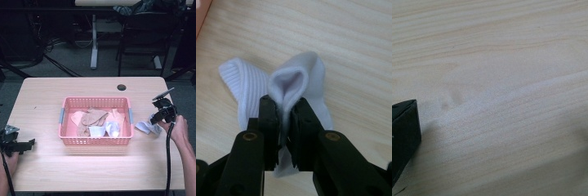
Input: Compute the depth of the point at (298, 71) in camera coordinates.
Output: 96 mm
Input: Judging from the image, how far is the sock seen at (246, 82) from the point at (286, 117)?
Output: 54 mm
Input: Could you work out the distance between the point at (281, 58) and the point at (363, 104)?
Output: 86 mm
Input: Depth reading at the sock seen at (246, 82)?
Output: 132 mm
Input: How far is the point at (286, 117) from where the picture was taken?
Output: 94 mm
